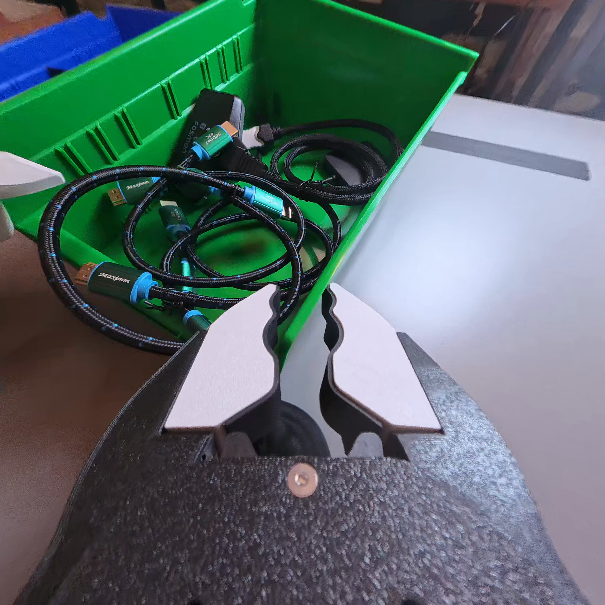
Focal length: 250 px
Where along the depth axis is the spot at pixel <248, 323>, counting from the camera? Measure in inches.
Around 3.8 inches
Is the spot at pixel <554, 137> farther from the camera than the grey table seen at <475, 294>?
Yes
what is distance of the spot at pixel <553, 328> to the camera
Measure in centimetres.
Around 22.3 centimetres
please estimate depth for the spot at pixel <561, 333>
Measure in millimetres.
Around 220 millimetres
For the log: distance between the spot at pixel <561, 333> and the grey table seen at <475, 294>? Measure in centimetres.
Around 7.3 centimetres
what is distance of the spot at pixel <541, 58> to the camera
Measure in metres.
Around 0.987 metres
